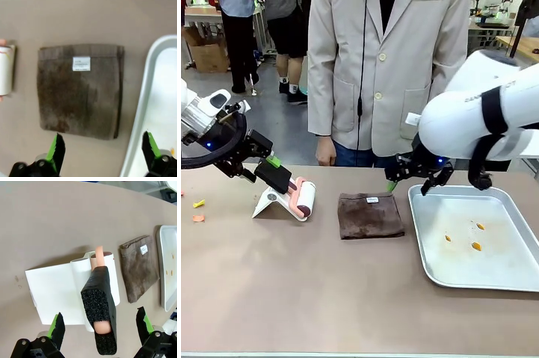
straight-line distance the folded brown cloth at column 79, row 90 to the spot at pixel column 45, row 159 - 16.0 cm
the spot at pixel column 98, row 127 / the spot at pixel column 89, row 65 distance - 10.7 cm
the folded brown cloth at column 79, row 90 depth (from camera) - 25.1 cm
depth excess of the spot at pixel column 89, row 65 over the spot at pixel column 45, row 159 - 13.7 cm
